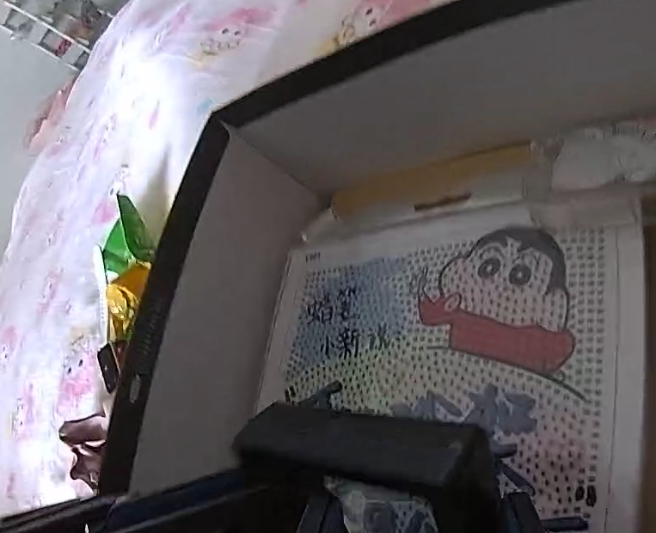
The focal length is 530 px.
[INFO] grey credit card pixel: Not in this picture
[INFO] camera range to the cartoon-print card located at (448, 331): 18 cm
